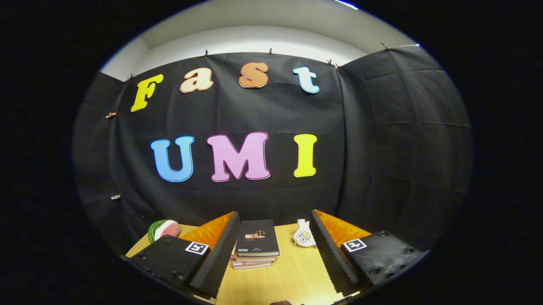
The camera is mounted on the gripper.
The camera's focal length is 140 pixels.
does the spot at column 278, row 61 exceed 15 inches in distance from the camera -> Yes
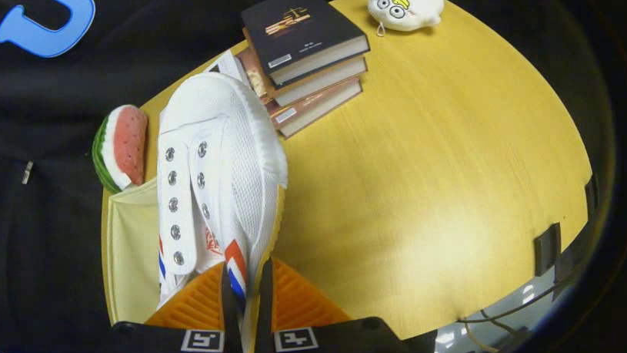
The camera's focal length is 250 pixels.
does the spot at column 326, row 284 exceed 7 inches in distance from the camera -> Yes
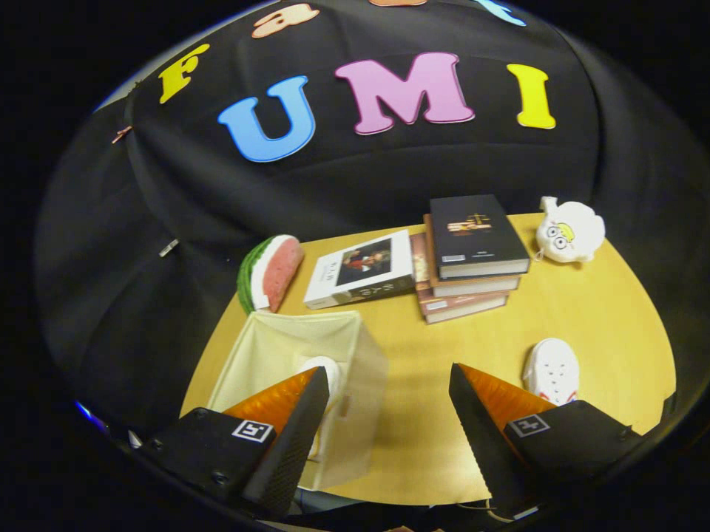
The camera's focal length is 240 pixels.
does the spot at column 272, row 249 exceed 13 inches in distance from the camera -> Yes
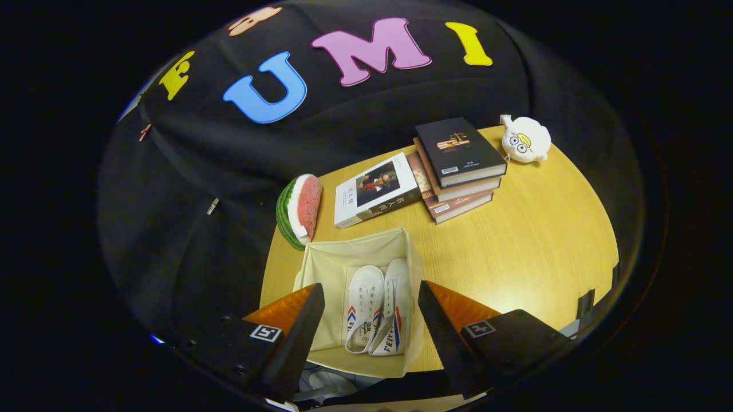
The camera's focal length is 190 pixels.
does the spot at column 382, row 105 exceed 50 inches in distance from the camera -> No
